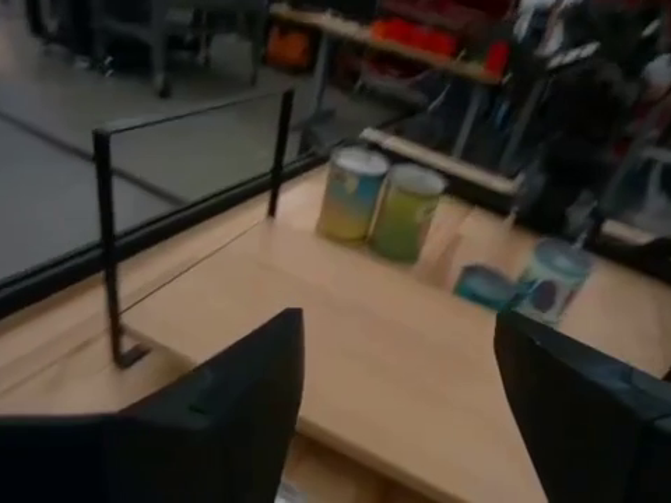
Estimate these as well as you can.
depth to the surface at (x=318, y=207): 0.61 m
viewer distance to the surface at (x=495, y=69): 2.70 m
nearest to cam (the surface at (x=238, y=77)|the surface at (x=470, y=438)): the surface at (x=470, y=438)
which nearer the surface at (x=133, y=59) or the surface at (x=172, y=187): the surface at (x=172, y=187)
estimated 3D distance, the surface at (x=172, y=187) to the surface at (x=238, y=77): 2.28 m
the surface at (x=83, y=67) depth value: 3.67 m
distance the surface at (x=495, y=69) to the surface at (x=470, y=438): 2.85 m
